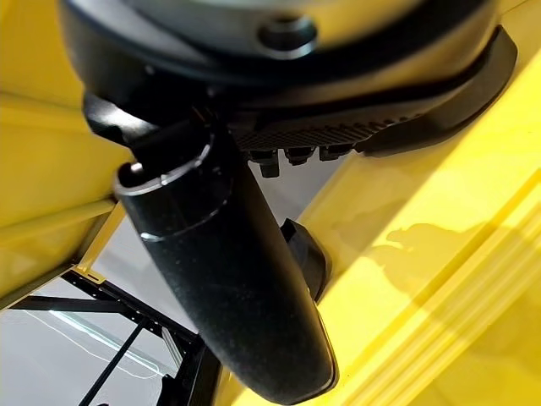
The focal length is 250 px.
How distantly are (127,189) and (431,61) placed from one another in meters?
0.074

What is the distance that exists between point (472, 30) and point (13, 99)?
275 mm

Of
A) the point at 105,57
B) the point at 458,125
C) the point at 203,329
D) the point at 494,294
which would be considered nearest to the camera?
the point at 105,57

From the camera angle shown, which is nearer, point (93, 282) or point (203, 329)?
point (203, 329)

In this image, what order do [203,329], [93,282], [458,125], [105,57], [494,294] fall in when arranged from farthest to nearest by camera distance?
[93,282]
[458,125]
[494,294]
[203,329]
[105,57]

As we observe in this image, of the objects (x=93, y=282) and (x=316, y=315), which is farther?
(x=93, y=282)

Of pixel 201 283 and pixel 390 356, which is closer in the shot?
pixel 201 283

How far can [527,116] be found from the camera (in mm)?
174

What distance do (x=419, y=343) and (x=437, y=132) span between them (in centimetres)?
21.4

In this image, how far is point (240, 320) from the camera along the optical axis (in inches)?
2.73

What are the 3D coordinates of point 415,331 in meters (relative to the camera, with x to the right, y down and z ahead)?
(0.091, 0.075, 0.159)

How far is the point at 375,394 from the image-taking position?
16.7 centimetres

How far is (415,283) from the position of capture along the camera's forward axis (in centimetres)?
17.2

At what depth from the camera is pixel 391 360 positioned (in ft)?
0.535

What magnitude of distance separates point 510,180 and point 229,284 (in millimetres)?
183

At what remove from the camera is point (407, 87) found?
0.062m

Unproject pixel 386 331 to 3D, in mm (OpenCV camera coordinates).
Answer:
(77, 80, 169)

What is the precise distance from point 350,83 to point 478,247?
0.156 metres

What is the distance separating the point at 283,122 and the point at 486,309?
0.172 meters

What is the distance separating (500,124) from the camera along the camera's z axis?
0.197 m

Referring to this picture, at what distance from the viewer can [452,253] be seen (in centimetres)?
16.0

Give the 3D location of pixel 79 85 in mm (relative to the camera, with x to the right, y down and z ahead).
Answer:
(-178, -117, 238)

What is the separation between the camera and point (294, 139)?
0.073 metres
